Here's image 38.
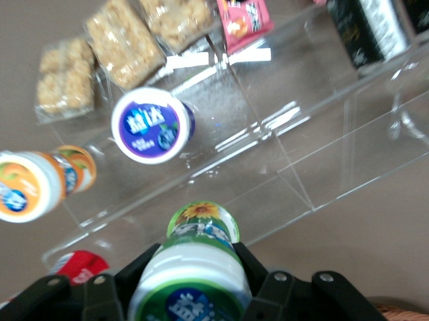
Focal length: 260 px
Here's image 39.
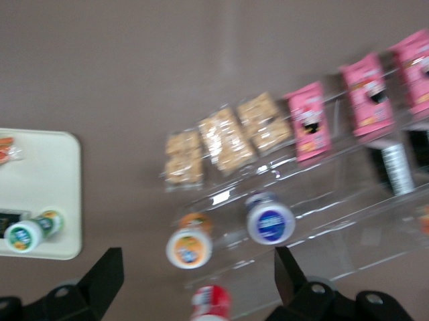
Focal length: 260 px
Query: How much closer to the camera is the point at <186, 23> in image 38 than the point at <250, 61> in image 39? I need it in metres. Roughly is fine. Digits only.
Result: 0.20
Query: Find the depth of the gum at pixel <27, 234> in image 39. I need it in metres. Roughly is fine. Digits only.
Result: 0.47
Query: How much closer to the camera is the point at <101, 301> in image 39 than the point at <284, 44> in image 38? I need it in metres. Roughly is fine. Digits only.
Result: 0.22
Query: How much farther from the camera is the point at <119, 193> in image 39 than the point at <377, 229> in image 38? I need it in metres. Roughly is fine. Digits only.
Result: 0.16
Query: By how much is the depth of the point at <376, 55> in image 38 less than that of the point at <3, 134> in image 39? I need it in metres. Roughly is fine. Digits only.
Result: 0.30
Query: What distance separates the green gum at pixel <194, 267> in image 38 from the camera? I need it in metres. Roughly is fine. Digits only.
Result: 0.10
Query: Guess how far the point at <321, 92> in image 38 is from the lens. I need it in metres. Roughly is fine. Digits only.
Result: 0.34
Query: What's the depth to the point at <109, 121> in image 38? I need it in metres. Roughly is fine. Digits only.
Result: 0.35
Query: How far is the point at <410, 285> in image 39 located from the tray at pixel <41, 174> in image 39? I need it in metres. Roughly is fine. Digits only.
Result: 0.79
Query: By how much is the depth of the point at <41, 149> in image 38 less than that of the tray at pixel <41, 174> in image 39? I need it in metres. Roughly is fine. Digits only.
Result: 0.15
